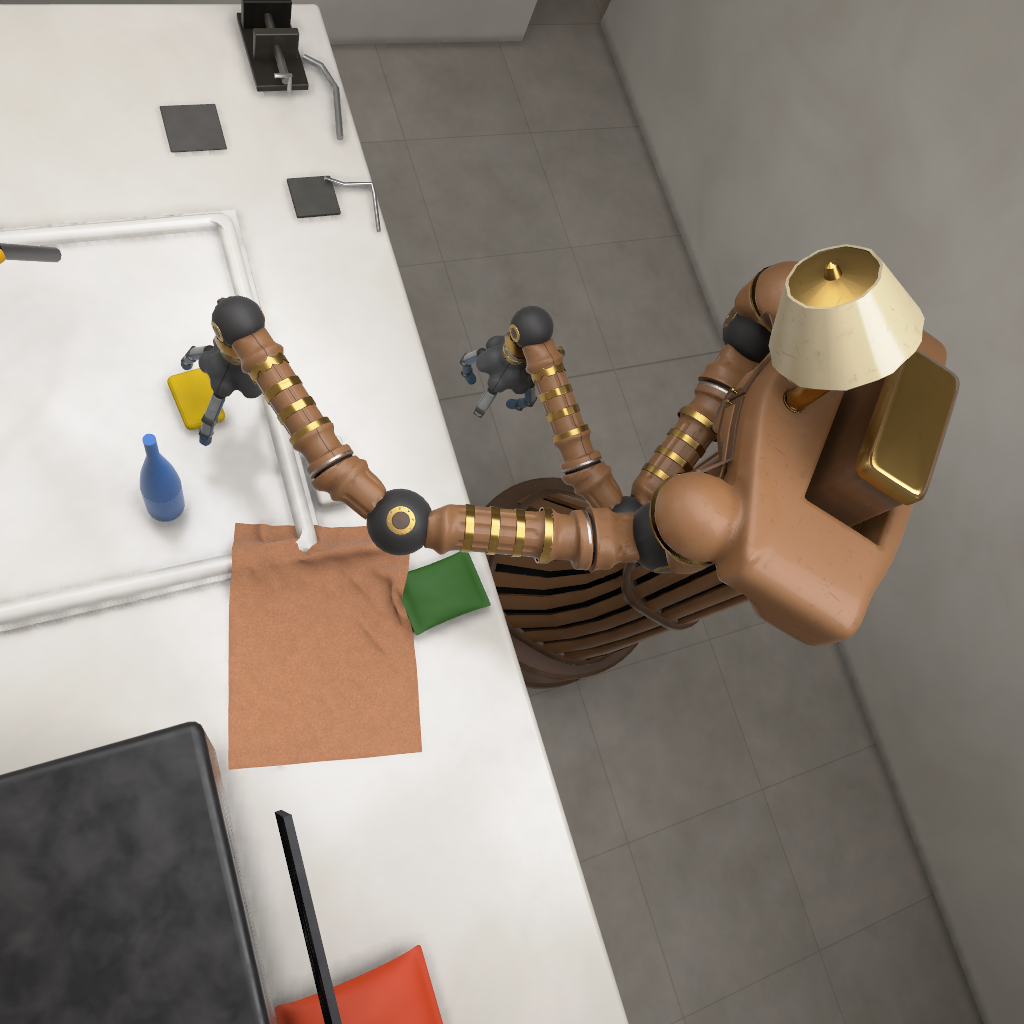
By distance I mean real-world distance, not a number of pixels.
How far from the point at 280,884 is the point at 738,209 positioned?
2.57 m

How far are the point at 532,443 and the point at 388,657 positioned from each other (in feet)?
4.40

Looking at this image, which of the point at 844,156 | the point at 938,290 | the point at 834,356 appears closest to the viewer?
the point at 834,356

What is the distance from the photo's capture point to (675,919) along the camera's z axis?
2588 millimetres

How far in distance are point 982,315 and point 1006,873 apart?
5.334ft

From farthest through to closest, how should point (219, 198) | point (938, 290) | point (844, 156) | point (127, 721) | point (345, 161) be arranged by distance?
1. point (844, 156)
2. point (938, 290)
3. point (345, 161)
4. point (219, 198)
5. point (127, 721)

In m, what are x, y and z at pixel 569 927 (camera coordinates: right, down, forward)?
(0.110, 0.798, 1.669)

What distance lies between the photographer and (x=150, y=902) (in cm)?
94.8

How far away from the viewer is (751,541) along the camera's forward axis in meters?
1.31

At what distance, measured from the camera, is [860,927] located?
9.026 ft

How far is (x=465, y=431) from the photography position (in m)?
2.86

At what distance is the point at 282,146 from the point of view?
198.8 cm

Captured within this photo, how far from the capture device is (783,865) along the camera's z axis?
273.7 cm

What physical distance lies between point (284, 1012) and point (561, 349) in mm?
1308

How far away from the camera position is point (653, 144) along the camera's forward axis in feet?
11.19

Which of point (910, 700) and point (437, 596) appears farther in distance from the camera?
point (910, 700)

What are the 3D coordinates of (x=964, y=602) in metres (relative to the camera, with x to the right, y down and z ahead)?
(1.302, 0.260, 2.499)

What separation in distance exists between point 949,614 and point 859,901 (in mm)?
984

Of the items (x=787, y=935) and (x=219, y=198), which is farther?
(x=787, y=935)

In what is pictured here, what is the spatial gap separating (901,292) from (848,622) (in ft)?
1.62

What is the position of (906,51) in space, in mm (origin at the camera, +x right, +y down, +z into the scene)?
(1042, -1217, 2296)

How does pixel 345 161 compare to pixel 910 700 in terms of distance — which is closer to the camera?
pixel 345 161

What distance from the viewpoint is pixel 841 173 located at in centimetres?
258.2
